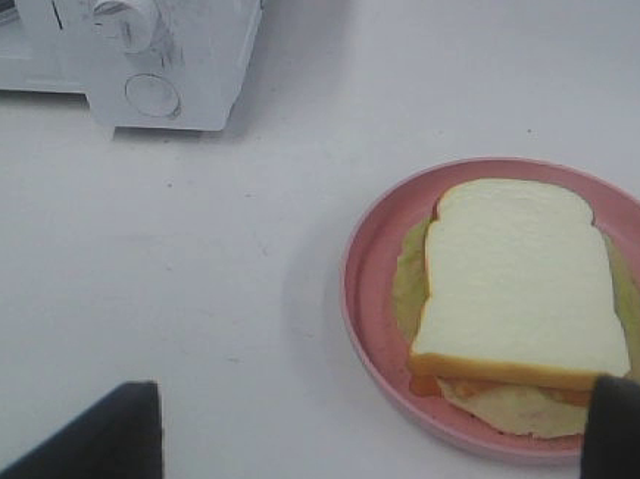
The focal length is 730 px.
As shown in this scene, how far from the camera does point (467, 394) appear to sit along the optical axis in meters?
0.380

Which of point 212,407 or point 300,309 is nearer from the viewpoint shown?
point 212,407

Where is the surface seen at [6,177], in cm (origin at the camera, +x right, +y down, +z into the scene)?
(-21.7, -4.3, 53.3)

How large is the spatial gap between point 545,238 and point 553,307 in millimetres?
47

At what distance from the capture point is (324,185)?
0.515 meters

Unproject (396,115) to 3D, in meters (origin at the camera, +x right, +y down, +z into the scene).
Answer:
(0.059, -0.096, 0.563)

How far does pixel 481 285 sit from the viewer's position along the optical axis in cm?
38.6

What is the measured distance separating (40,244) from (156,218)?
7.3cm

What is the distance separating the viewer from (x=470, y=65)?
1.982ft

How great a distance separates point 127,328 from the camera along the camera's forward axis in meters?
0.441

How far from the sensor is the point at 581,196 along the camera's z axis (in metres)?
0.462

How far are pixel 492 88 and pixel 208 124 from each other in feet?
0.743

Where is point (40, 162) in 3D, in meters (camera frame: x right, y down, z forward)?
(-0.198, -0.055, 0.543)

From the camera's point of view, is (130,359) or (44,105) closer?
(130,359)

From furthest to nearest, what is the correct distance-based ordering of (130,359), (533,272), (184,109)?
1. (184,109)
2. (130,359)
3. (533,272)

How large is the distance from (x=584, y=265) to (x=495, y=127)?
187 millimetres

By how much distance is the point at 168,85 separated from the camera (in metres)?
0.506

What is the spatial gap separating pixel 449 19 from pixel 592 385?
0.398 m

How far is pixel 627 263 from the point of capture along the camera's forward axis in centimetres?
44.6

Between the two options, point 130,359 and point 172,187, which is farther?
point 172,187

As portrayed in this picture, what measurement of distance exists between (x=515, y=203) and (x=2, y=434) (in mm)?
306

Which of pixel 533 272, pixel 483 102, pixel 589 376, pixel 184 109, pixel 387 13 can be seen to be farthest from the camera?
pixel 387 13

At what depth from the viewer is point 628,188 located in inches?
19.76
